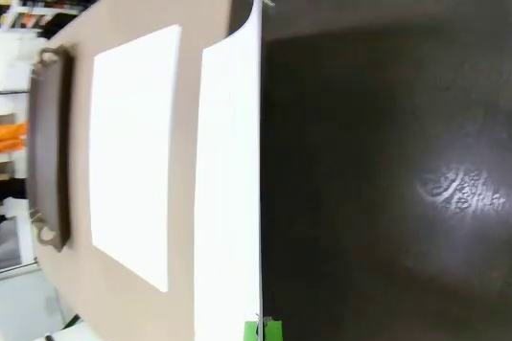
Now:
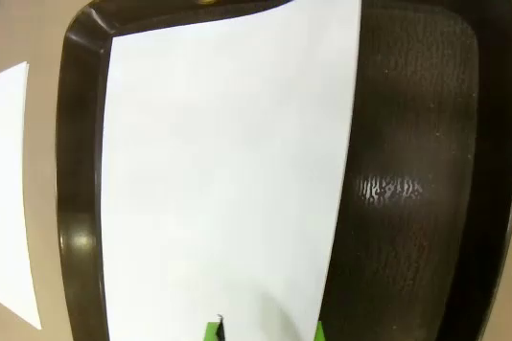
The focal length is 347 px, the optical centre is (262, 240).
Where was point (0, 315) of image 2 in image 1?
[119, 276]
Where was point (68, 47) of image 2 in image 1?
[236, 6]
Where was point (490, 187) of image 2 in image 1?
out of view
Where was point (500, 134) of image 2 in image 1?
out of view
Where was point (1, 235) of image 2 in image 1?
[135, 194]
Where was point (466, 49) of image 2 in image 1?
out of view
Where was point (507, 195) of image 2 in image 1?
out of view
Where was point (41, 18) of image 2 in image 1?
out of view
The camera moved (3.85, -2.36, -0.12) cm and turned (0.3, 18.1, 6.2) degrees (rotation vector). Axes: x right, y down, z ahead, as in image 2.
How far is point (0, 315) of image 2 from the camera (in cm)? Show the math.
Match in image 1: (119, 276)
Lens distortion: too large to triangulate
Depth ~ 38.5 cm
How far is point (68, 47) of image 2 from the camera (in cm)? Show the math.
Match in image 1: (236, 6)
Lens distortion: too large to triangulate
Depth ~ 19.5 cm
